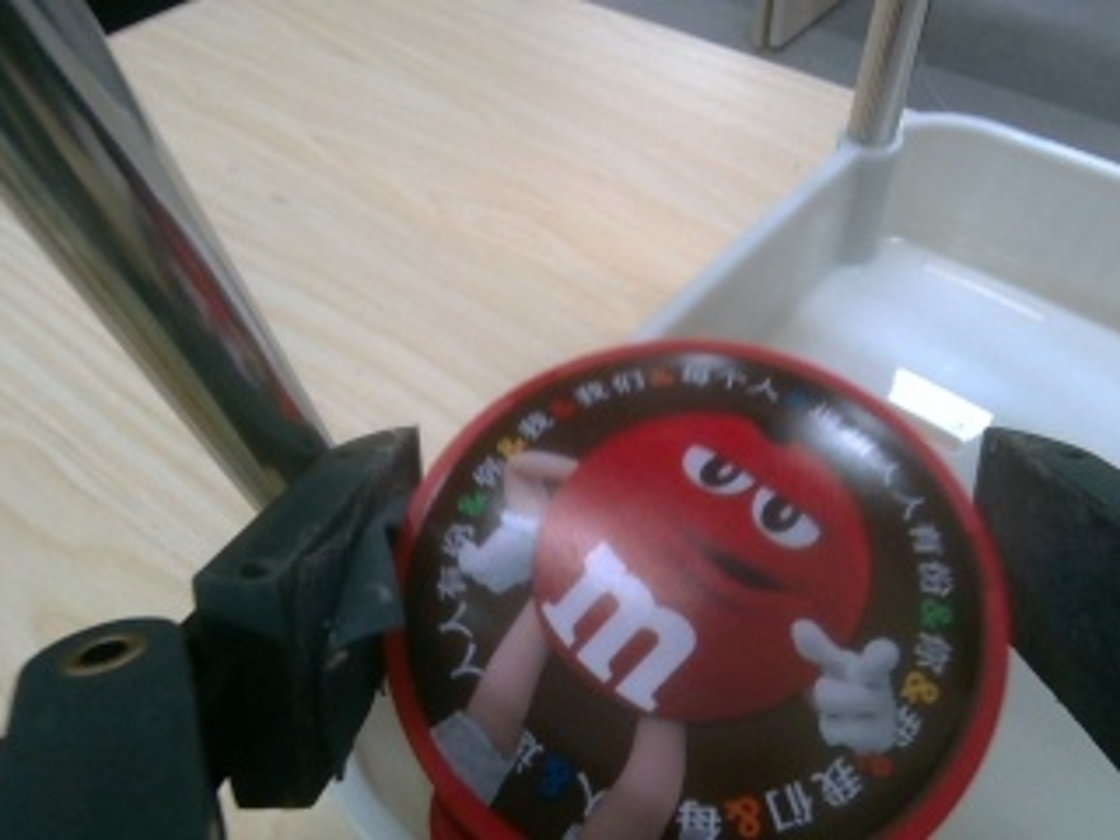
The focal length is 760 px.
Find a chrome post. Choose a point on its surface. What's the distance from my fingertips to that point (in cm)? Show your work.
Where the fingertips would meet: pixel (685, 463), depth: about 11.2 cm
Chrome post: pixel (110, 229), depth: about 5.8 cm
Forward = object depth - fingertip depth = 5.8 - 11.2 = -5.4 cm
Right of the fingertips: about -4.8 cm
Down from the fingertips: about -2.1 cm
Total distance = sqrt(forward^2 + right^2 + down^2) = sqrt((-5.4)^2 + (-4.8)^2 + (-2.1)^2) = 7.5 cm
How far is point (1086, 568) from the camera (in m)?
0.08
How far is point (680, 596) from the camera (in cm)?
7.5
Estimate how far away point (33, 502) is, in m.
0.23
